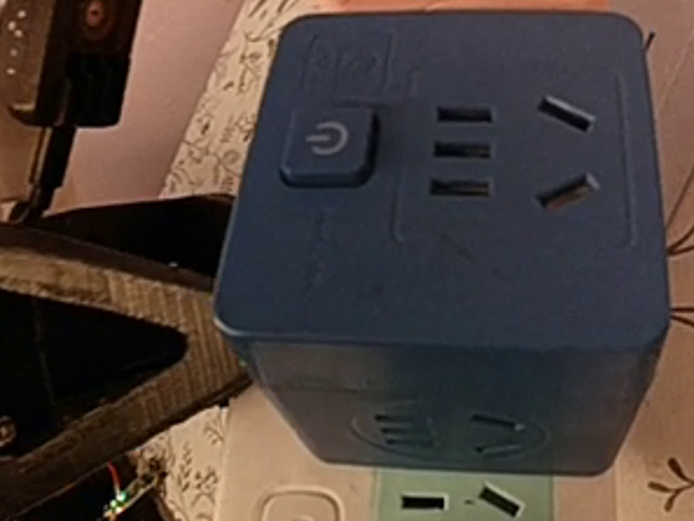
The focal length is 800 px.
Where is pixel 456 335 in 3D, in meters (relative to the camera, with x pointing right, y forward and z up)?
(0.013, 0.091, -0.009)

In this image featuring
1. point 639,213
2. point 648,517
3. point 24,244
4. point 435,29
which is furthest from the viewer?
point 648,517

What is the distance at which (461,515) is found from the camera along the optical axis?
12.7 cm

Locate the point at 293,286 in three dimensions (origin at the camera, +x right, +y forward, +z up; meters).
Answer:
(-0.007, 0.099, -0.003)

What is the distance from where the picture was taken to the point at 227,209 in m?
0.243

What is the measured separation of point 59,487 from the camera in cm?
15.9

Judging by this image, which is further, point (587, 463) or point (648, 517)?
point (648, 517)

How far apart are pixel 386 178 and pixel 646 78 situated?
3.9 centimetres

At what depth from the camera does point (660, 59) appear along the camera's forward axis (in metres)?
0.212

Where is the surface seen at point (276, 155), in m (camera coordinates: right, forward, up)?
(-0.010, 0.110, 0.015)

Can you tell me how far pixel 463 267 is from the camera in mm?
95

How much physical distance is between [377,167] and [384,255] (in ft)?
0.046

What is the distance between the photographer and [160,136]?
73.3cm

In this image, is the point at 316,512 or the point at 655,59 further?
the point at 655,59

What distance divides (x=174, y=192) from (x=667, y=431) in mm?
510

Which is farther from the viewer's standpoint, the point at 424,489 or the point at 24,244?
the point at 24,244

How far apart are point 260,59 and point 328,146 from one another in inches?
19.75

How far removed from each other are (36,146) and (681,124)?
0.184m

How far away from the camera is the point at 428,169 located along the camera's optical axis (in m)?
0.103

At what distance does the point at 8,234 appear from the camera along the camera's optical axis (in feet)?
0.520

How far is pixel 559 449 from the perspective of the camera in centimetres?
11.4

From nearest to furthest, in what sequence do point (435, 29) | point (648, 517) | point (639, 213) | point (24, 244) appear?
1. point (639, 213)
2. point (435, 29)
3. point (24, 244)
4. point (648, 517)

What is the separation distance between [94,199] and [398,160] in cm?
65.5
